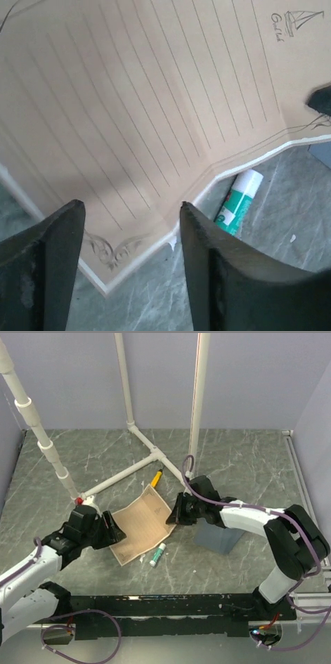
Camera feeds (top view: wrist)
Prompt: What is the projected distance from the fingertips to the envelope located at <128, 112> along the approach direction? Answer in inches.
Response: around 2.7 inches

